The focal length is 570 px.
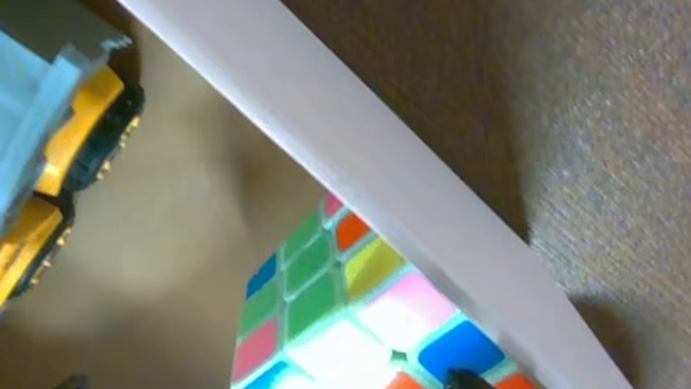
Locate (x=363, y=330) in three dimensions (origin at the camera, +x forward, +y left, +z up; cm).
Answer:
(13.1, -0.3, -3.1)

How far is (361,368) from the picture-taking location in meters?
0.136

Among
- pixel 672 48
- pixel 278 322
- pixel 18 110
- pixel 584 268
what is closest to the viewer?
pixel 18 110

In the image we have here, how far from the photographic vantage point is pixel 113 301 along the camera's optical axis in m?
0.187

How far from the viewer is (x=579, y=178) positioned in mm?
185

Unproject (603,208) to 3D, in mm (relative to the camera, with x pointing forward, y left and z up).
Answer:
(190, -78, -4)

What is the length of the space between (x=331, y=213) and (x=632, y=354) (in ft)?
0.412

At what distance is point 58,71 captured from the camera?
96 millimetres

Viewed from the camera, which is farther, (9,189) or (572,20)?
(572,20)

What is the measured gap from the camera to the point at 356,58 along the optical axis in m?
0.162

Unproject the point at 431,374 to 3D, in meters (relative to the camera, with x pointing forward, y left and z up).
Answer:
(0.136, -0.019, -0.041)

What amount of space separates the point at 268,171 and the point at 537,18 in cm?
8.5

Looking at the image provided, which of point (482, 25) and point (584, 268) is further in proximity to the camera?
point (584, 268)

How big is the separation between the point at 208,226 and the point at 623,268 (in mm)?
135

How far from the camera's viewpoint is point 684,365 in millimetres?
220

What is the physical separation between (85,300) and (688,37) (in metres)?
0.198

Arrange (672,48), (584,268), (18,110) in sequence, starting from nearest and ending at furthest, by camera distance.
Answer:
(18,110) → (672,48) → (584,268)

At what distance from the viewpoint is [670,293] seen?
20.6 centimetres

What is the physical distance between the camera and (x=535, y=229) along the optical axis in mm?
191

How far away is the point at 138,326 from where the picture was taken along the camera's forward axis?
192 millimetres

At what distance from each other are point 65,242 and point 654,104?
0.182 m

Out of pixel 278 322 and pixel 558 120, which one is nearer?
pixel 278 322

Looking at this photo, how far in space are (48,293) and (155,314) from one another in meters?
0.038
